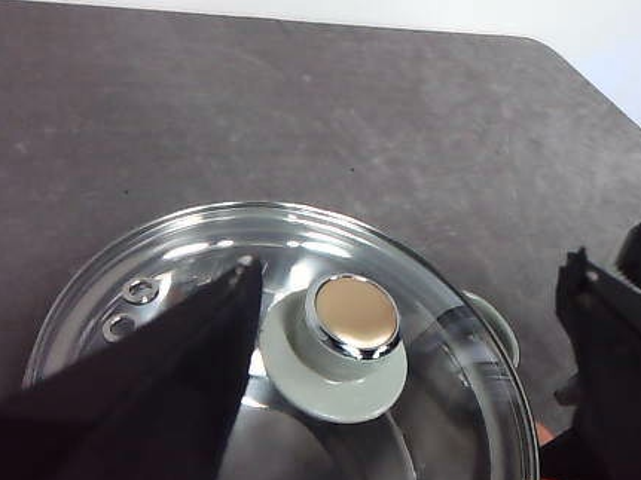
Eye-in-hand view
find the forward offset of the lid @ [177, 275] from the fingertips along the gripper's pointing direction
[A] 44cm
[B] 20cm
B
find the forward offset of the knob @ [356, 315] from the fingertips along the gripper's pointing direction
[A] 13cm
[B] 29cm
A
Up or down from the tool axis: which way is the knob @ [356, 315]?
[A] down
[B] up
A
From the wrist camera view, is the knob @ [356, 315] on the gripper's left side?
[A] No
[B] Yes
B
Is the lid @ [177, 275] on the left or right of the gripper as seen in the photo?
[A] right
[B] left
B
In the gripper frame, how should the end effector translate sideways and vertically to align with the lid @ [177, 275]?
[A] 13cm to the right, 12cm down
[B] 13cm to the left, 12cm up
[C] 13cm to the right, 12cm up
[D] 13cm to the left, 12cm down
D
